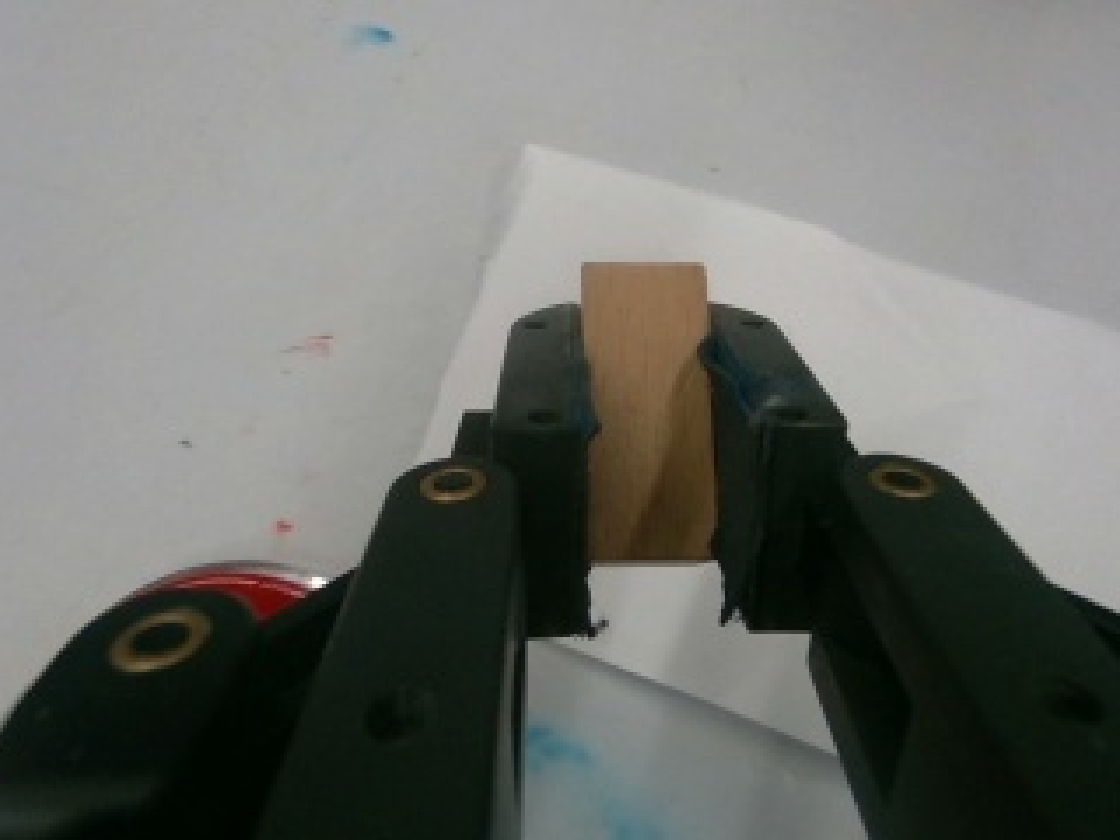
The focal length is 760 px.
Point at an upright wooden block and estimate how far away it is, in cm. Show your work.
Location: (649, 404)
Edge pixels: (644, 265), (654, 563)
Span in the image = √((654 - 644)² + (563 - 265)²) = 298 px
Actual span ≈ 4.0 cm
Depth = focal length · actual span / span in the image = 760 · 4.0 / 298 = 10.2 cm
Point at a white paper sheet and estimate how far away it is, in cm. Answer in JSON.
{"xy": [939, 404], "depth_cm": 16.3}
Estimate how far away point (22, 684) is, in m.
0.155
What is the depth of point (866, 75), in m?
0.195
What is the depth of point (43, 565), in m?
0.164
